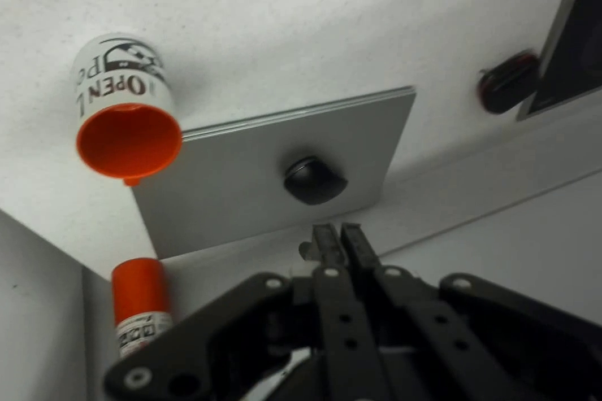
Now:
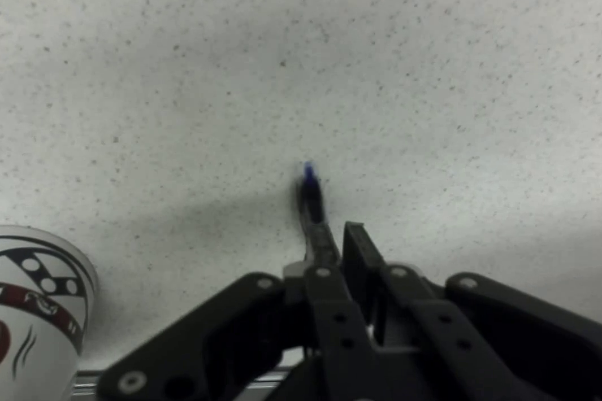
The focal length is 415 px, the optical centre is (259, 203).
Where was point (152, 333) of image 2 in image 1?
[204, 99]
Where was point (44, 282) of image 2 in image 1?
[144, 59]
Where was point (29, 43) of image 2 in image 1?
out of view
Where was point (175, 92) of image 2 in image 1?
out of view
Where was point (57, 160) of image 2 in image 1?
out of view
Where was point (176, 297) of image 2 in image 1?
[215, 69]
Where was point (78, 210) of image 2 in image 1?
[145, 16]
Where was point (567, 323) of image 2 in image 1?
on the gripper
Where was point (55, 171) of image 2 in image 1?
out of view
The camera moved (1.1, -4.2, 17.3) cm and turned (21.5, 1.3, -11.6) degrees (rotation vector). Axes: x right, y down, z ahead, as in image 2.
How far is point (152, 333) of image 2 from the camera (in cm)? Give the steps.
Match in image 1: (204, 99)
Lens distortion: small
Corrected for the turn = (204, 99) rotated by (-21.5, -1.3, 11.6) degrees = (202, 246)
Parallax in y = 246 - 333 = -87 px
Pixels from centre = 246 - 203 = 43 px
Depth = (focal length · move down - pixels from centre · move ahead) / parallax = (415 · (-4.2) - 43 · 17.3) / (-87) = (-1743 - 743.9) / (-87) = -2486.9 / (-87) = 28.6 cm
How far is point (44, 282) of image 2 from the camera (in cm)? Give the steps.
Match in image 1: (144, 59)
Lens distortion: small
Corrected for the turn = (144, 59) rotated by (-21.5, -1.3, 11.6) degrees = (156, 199)
Parallax in x = 156 - 44 = 112 px
Pixels from centre = 156 - 259 = -103 px
Depth = (focal length · move right - pixels from centre · move ahead) / parallax = (415 · 1.1 - (-103) · 17.3) / 112 = (456.5 - (-1781.9)) / 112 = 2238.4 / 112 = 20.0 cm
